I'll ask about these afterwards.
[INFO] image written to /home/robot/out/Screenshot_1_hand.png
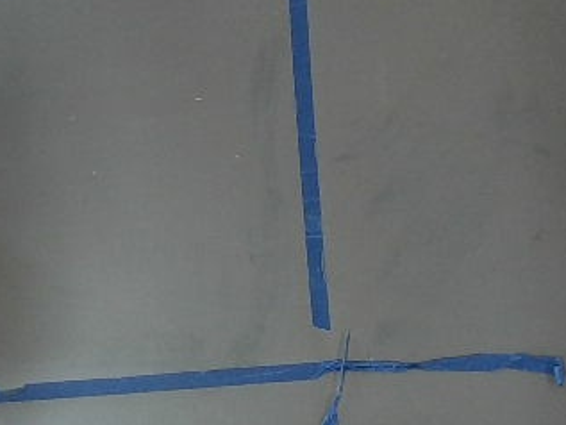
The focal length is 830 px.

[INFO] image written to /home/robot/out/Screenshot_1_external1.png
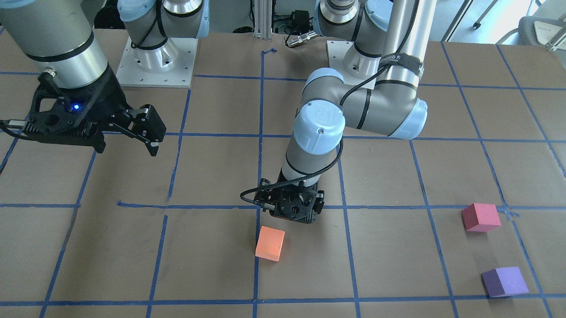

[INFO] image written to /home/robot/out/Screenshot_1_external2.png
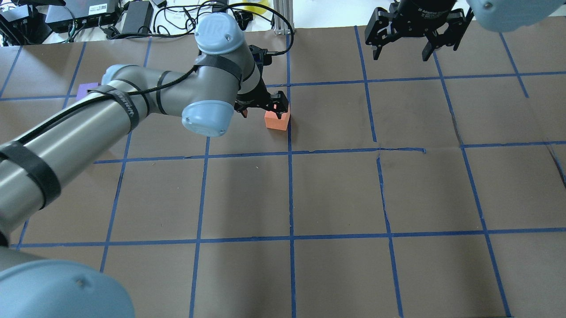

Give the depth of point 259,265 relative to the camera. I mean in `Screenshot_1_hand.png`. ~464 mm
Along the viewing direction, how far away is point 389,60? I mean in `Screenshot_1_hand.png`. ~464 mm
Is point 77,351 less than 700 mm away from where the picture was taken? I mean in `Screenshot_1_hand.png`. Yes
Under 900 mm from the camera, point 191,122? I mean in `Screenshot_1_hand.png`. Yes
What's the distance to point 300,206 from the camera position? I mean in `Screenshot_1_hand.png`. ~465 mm
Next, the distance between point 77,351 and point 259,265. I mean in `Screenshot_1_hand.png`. ~115 mm
